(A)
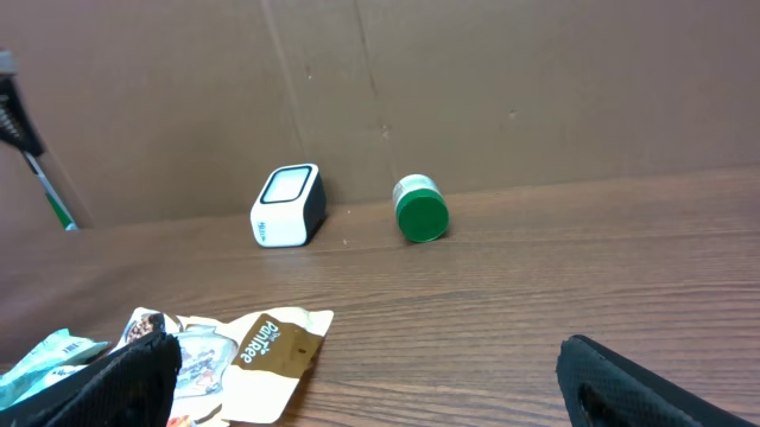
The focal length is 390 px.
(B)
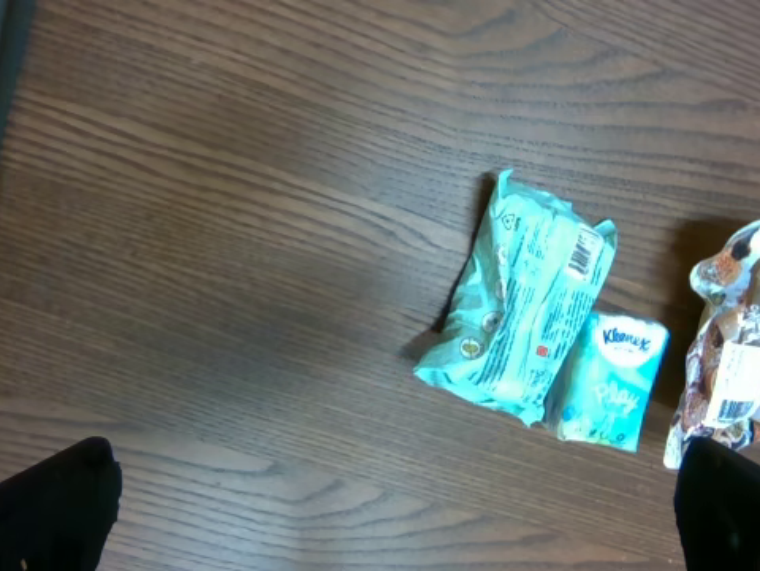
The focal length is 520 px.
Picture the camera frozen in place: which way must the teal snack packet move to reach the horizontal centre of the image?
left
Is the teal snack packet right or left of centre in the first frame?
left
